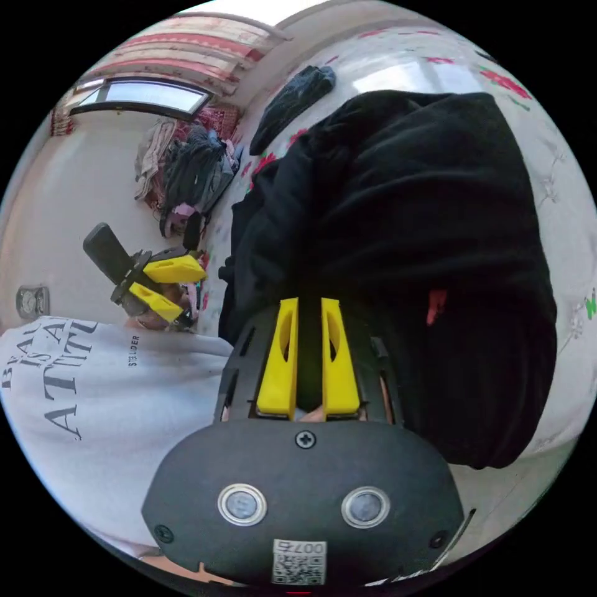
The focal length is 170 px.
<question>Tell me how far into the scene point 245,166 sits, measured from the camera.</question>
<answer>~531 millimetres</answer>
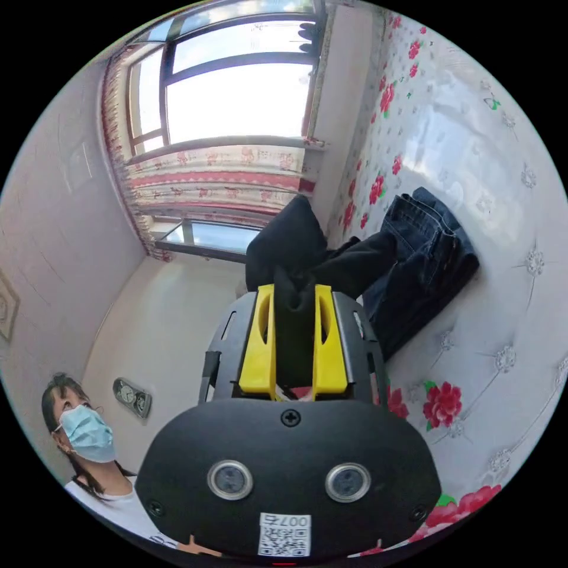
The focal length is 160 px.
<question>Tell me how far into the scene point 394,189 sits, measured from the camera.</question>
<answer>~417 millimetres</answer>
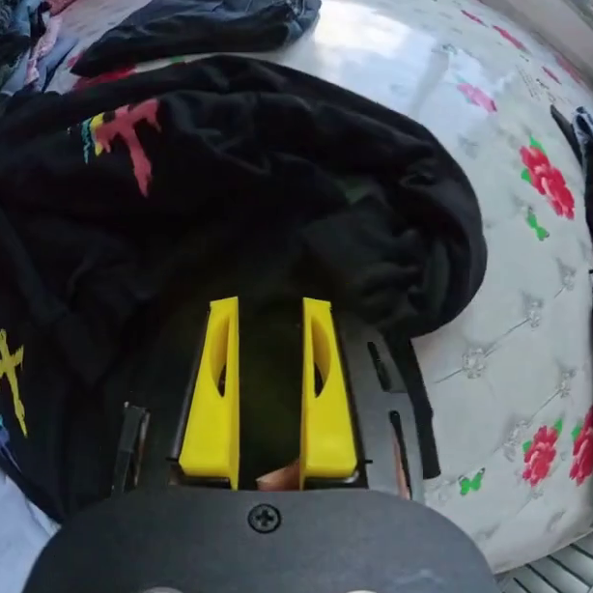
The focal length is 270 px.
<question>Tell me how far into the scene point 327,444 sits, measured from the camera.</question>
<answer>~63 millimetres</answer>
